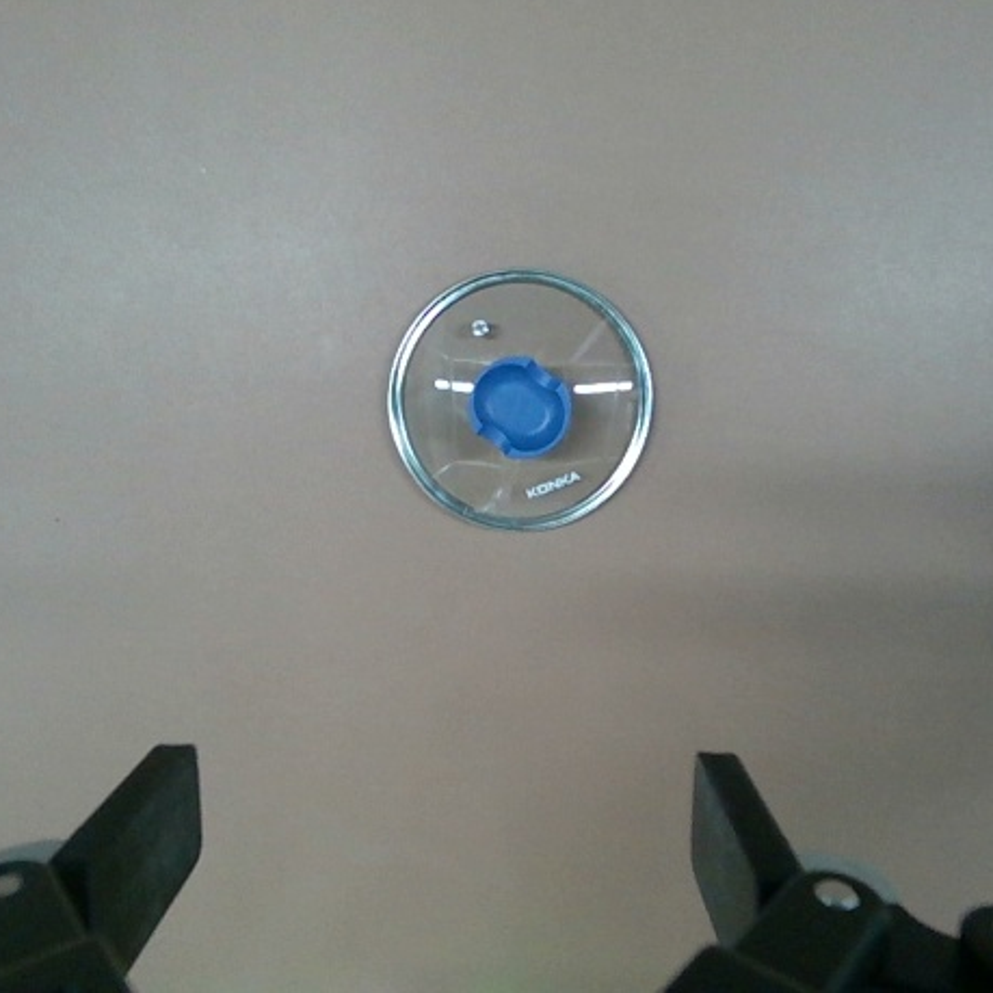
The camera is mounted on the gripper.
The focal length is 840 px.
The gripper must shift which way to line up with the lid @ (520,388), left or right? Tell me briefly.
=> Right, judging by the image.
Looking through the gripper camera, what's the vertical distance between the gripper's aim line and the lid @ (520,388), in meters? Tell me briefly.
=> It's 0.089 meters up.
Along the approach direction, how far is the lid @ (520,388) past the fingertips, in meters? Tell me briefly.
=> 0.351 meters ahead.
